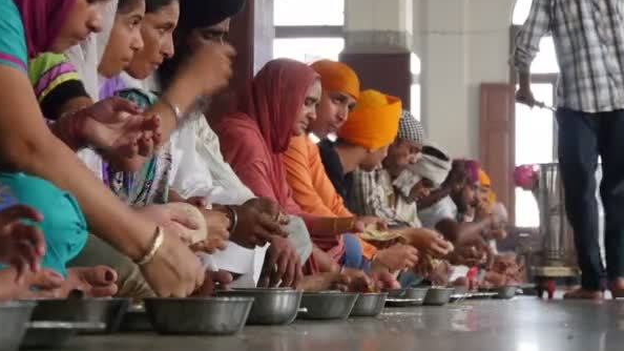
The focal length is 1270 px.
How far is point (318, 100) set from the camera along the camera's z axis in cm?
430

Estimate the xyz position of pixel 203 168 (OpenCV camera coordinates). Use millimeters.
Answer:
(-289, -18, 3379)

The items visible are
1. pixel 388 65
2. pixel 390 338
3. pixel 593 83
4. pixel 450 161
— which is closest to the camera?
pixel 390 338

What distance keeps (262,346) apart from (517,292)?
4.94 metres

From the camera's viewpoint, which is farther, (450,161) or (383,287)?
(450,161)

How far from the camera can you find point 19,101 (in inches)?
69.2

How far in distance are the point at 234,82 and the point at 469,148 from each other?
24.8 ft

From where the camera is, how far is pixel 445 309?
387cm

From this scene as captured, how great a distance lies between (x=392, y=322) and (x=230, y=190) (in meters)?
0.78

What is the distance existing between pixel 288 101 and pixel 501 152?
312 inches

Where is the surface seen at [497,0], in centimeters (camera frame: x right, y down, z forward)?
(177, -167, 1215)

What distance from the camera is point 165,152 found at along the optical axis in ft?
9.49

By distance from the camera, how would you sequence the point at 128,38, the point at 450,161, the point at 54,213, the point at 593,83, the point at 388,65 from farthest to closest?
the point at 388,65 → the point at 450,161 → the point at 593,83 → the point at 128,38 → the point at 54,213

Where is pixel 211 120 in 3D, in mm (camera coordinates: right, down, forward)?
(-349, -192, 4430)

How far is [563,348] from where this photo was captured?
84.3 inches

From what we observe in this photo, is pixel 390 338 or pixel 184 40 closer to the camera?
pixel 390 338

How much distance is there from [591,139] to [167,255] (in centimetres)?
371

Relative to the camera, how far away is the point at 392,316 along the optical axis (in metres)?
3.09

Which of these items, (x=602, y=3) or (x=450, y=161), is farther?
(x=450, y=161)

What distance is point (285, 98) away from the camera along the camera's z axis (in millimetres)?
4051

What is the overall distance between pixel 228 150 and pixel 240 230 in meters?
1.02

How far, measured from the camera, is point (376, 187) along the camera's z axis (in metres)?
5.75

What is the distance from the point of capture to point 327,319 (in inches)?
105
